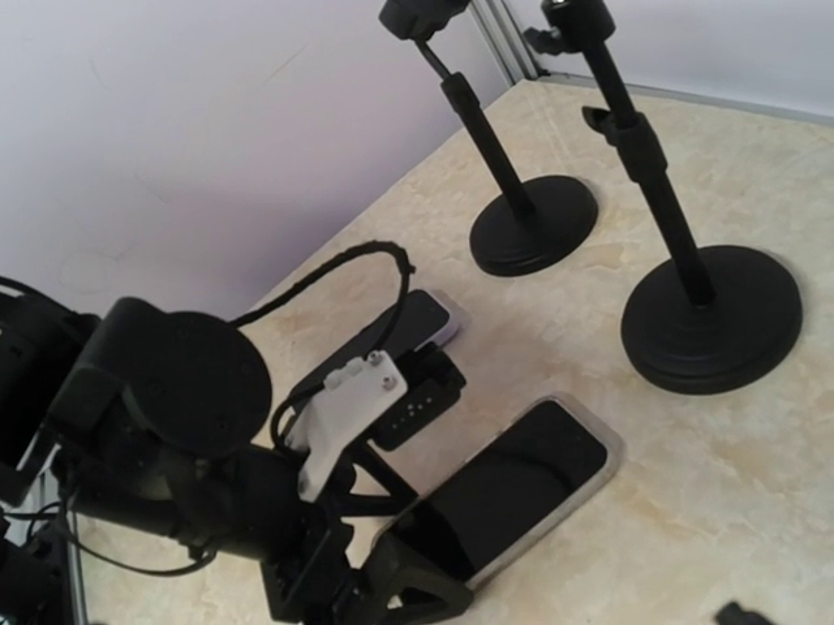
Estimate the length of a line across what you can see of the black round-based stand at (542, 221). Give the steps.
True size: about 11.1 cm
Edges: (474, 259), (592, 194)
Apparent size = sqrt((592 - 474)^2 + (259 - 194)^2) = 135 px
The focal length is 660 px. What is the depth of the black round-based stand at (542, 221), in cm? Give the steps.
Distance = focal length * true size / apparent size = 660 * 11.1 / 135 = 54.3 cm
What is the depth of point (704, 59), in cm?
56.0
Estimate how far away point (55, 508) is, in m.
0.65
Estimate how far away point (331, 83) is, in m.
0.73
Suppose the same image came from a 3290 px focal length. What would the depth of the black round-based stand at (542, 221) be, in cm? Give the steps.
Distance = focal length * true size / apparent size = 3290 * 11.1 / 135 = 270.5 cm
